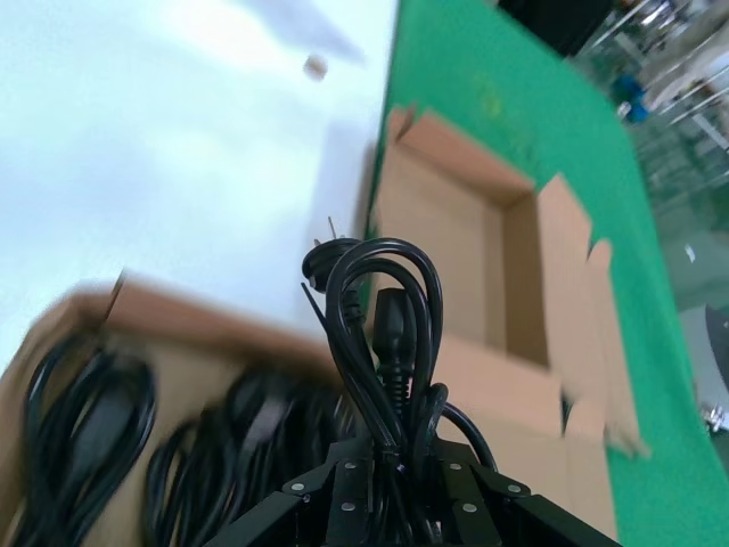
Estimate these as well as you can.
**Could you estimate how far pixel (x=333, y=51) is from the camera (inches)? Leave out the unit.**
20.7

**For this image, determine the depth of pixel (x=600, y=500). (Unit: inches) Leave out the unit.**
14.8

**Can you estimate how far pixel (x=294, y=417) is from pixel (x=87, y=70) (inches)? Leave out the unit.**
12.6

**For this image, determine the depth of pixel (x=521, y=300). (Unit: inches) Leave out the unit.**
19.3

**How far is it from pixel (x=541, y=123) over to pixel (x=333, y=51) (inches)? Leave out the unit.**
15.6

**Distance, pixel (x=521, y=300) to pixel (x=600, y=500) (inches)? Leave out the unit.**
8.0

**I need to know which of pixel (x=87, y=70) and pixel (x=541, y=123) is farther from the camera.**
pixel (x=541, y=123)

